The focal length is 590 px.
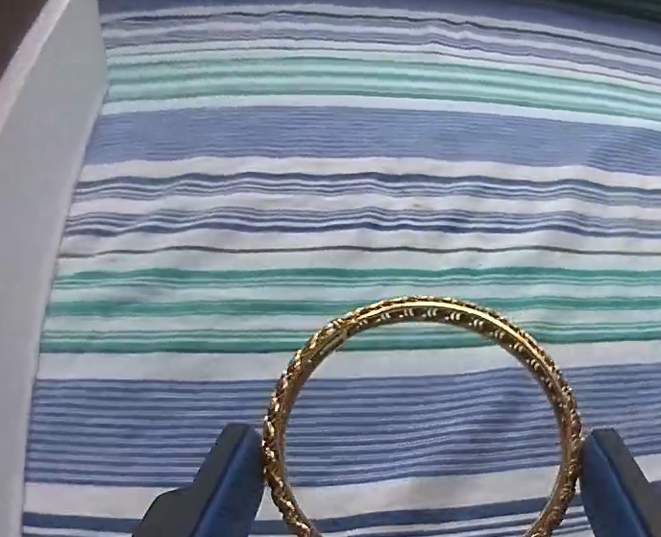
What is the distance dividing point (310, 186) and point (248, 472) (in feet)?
0.843

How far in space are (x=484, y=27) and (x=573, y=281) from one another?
278mm

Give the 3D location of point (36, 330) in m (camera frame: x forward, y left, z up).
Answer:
(0.276, 0.151, -0.030)

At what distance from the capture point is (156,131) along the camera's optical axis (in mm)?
373

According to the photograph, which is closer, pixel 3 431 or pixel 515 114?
pixel 3 431

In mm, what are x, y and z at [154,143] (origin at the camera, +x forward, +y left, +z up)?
(366, 115, 80)

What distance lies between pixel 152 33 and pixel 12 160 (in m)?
0.244

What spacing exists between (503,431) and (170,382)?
0.516 feet

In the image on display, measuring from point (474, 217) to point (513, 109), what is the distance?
12.2 centimetres

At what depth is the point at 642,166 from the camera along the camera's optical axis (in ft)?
1.249

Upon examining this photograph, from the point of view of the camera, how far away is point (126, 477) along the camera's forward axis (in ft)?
0.784

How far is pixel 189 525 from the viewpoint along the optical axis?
0.266ft

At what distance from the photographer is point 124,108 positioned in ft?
1.276

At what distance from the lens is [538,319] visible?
11.73 inches

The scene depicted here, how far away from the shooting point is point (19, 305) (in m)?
0.259

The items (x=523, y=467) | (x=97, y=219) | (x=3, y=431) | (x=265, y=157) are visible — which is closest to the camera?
(x=3, y=431)

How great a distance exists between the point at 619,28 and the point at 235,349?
1.620ft

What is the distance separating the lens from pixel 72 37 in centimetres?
31.6

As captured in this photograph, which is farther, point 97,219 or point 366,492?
point 97,219

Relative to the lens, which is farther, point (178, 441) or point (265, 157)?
point (265, 157)

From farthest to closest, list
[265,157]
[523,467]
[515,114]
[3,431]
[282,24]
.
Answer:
1. [282,24]
2. [515,114]
3. [265,157]
4. [523,467]
5. [3,431]

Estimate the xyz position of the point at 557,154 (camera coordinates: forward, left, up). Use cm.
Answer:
(38.0, -15.4, 8.0)

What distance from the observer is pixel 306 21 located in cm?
46.5
